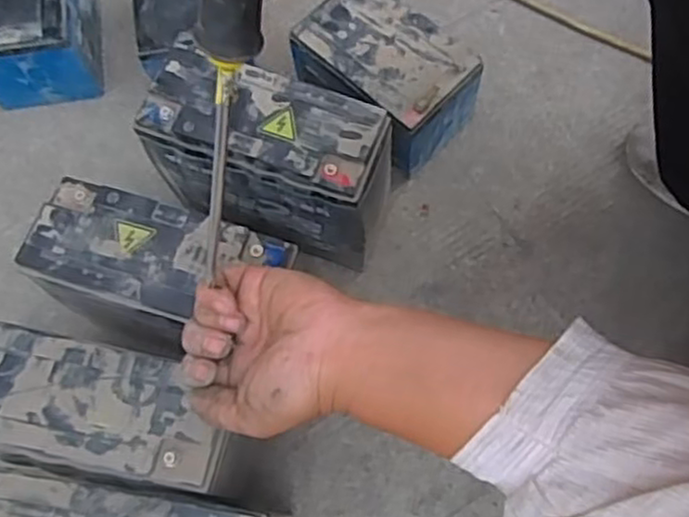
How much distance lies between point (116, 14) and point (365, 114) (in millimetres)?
412

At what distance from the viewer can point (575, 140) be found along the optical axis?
713 mm

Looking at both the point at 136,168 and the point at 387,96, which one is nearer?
the point at 387,96

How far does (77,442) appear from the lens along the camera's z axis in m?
0.472

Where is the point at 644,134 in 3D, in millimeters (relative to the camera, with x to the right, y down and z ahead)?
(291, -120, 678)

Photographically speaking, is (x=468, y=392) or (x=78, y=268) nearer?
(x=468, y=392)

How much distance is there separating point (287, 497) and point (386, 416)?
279mm

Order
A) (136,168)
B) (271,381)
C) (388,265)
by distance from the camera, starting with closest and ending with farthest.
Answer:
1. (271,381)
2. (388,265)
3. (136,168)

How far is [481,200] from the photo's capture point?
2.282 feet

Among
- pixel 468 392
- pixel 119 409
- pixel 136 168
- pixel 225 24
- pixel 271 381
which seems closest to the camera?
pixel 225 24

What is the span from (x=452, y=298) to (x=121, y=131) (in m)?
0.374

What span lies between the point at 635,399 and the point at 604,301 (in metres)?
0.371

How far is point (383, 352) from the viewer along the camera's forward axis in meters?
0.364

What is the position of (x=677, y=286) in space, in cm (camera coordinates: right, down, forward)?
(31.2, 2.6, 65.6)

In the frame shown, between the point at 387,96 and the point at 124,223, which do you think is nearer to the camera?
the point at 124,223

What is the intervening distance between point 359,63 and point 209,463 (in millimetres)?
362

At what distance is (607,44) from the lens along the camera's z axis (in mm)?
747

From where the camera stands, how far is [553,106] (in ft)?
2.388

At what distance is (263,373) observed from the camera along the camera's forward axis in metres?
0.383

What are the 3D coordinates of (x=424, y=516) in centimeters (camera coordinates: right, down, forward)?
(6.8, 21.4, 60.4)

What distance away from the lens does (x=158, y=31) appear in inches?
26.28

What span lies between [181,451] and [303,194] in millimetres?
199

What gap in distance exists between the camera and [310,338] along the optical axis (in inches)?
14.76
